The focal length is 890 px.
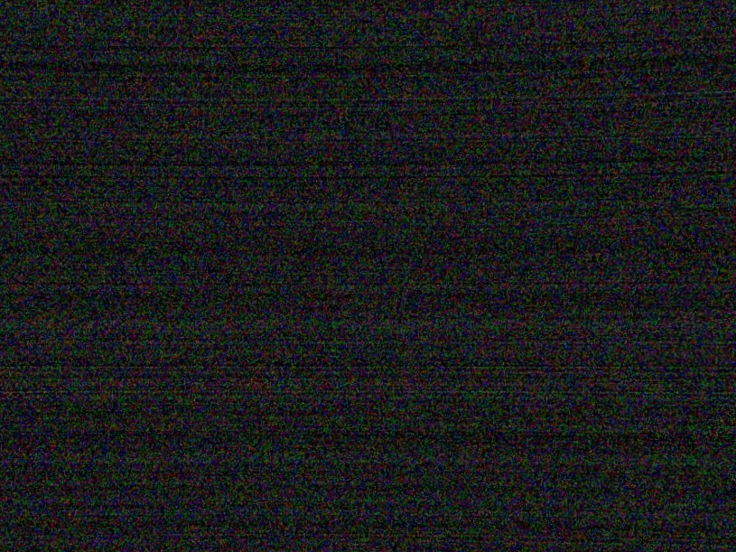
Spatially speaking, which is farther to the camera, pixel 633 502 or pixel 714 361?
pixel 714 361

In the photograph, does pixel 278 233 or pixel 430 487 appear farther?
pixel 278 233

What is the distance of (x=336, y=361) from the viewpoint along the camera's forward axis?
676 inches

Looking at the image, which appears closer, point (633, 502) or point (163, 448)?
point (633, 502)

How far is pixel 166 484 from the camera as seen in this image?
9478mm

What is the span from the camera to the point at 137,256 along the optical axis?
20.6 m

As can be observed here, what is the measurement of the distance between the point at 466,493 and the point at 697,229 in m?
8.63

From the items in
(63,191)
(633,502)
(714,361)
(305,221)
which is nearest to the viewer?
(633,502)

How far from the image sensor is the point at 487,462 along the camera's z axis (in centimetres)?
1172

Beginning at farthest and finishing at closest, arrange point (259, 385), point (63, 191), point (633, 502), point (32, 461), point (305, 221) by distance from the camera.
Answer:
point (63, 191)
point (305, 221)
point (259, 385)
point (32, 461)
point (633, 502)

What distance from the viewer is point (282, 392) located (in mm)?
14673

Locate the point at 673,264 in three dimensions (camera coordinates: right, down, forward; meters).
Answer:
(4.99, -0.15, 15.46)

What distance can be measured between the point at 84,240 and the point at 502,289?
11375 millimetres

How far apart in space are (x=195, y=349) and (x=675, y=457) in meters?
10.3

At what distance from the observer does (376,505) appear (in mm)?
8417

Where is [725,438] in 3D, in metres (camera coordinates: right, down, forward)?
(4.42, 1.98, 11.57)

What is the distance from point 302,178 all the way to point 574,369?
8.26 meters

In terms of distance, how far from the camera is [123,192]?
23.2 metres

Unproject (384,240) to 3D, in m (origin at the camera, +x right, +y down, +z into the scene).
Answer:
(0.29, -0.70, 18.66)

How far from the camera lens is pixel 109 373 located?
1971cm

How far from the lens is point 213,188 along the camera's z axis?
22630 millimetres

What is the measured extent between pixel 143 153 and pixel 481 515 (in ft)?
48.3

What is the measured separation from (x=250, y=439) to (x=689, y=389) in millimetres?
6813
